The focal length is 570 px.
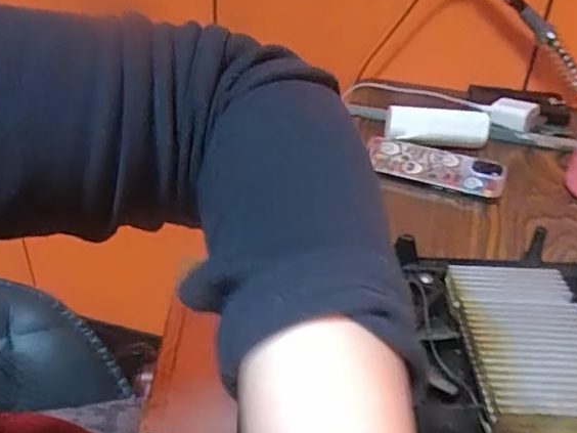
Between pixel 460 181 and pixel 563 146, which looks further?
pixel 563 146

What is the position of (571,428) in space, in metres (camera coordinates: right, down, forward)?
(0.154, 0.115, 0.312)

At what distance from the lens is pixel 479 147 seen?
0.606 m

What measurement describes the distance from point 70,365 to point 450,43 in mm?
647

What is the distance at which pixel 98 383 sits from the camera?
0.752 m

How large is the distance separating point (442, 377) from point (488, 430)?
42 mm

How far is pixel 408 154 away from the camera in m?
0.586

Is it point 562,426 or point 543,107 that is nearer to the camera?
point 562,426

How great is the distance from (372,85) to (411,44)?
70 millimetres

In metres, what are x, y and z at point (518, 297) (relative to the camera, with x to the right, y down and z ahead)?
(0.153, 0.054, 0.383)

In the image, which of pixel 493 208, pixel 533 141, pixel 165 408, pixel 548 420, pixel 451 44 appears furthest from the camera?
pixel 451 44

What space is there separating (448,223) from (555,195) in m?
0.110

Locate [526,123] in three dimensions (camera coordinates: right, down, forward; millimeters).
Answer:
(258, -101, 623)

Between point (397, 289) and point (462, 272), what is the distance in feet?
0.198

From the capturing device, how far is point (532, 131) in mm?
622

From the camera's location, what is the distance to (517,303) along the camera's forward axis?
382mm

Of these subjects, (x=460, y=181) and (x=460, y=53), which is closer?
(x=460, y=181)

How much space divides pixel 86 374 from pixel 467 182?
0.531 metres

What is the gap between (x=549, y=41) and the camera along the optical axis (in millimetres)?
611

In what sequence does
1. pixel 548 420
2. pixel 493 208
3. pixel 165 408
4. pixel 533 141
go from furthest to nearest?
pixel 533 141
pixel 493 208
pixel 165 408
pixel 548 420

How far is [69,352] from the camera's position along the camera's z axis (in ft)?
2.399

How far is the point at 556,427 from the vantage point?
0.311 meters

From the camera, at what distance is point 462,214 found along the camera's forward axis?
20.74 inches
